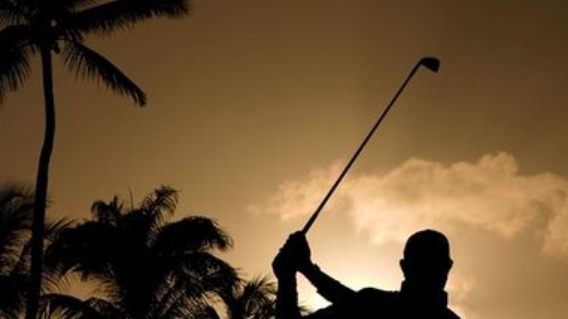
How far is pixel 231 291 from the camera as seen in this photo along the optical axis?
26.0 m

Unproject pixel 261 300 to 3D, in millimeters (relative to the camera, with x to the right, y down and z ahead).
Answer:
(-777, 4925, 27773)

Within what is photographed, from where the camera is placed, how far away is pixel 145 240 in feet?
74.3

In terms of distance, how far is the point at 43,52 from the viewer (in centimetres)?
1682

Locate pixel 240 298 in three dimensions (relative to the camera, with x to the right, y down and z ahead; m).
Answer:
(-1.49, 4.83, 27.48)

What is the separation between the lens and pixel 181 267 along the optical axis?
22.6 metres

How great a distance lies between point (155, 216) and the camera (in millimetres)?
23172

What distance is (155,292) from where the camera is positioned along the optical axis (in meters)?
22.3

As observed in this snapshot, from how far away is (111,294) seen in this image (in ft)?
72.6

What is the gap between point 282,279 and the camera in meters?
3.13

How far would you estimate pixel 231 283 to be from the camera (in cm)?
2364
